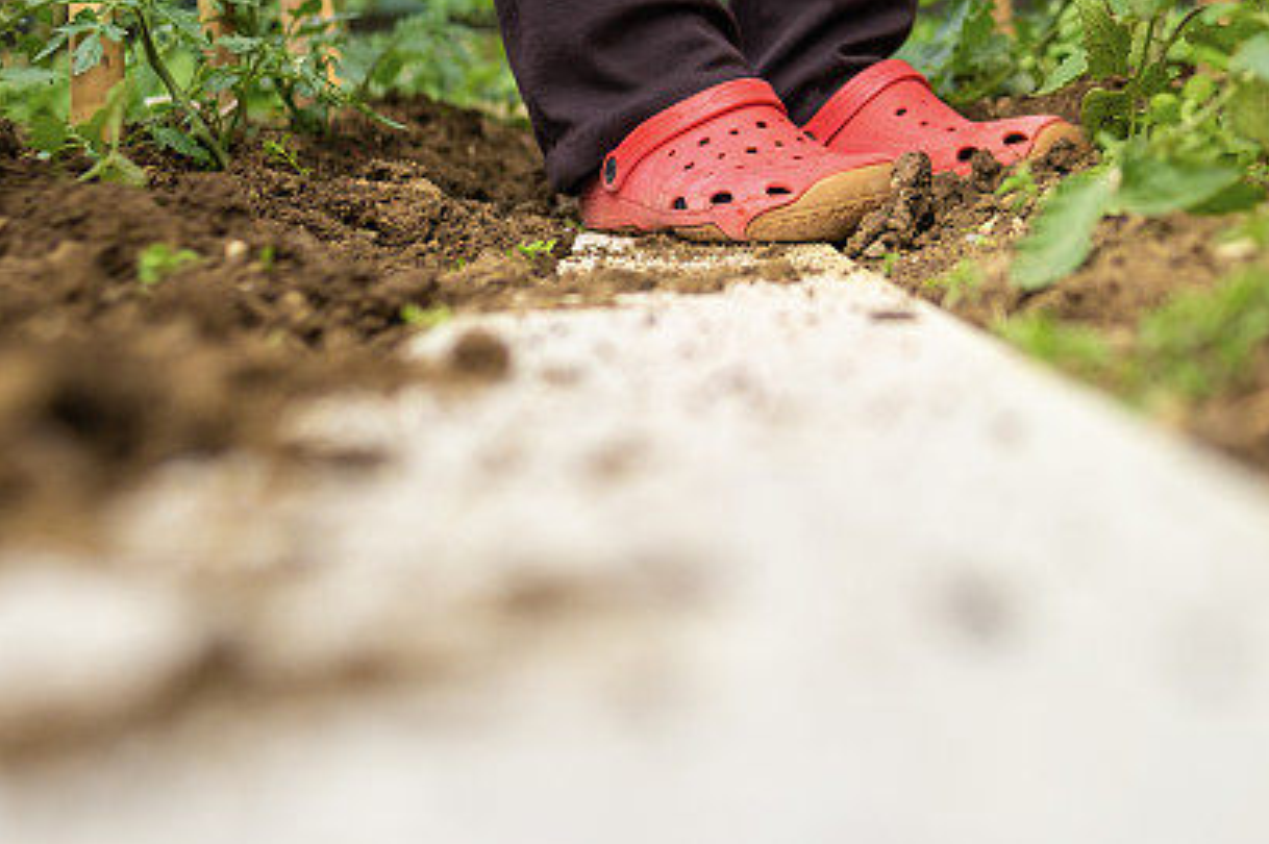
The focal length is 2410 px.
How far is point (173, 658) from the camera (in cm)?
92.0
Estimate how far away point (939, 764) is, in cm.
89.2
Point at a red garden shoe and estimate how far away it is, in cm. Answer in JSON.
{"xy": [732, 173], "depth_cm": 199.7}
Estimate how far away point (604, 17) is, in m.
2.06
